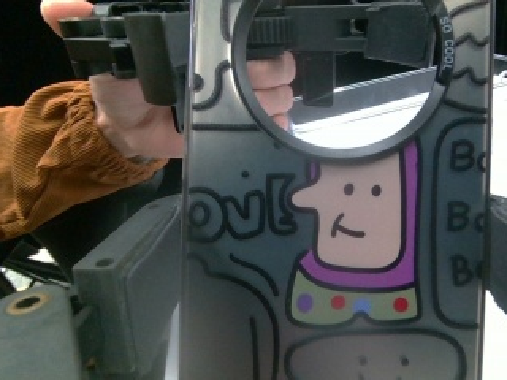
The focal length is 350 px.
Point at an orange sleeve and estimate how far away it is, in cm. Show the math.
Position in the image: (45, 165)
Edges: (49, 88), (66, 207)
Apparent size = √((66 − 49)² + (207 − 88)²) = 120 px
Actual size ≈ 9.0 cm
Depth = focal length × actual size ÷ apparent size = 350 × 9.0 ÷ 120 = 26.2 cm
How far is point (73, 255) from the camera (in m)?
0.383
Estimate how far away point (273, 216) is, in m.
0.076
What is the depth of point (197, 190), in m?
0.077
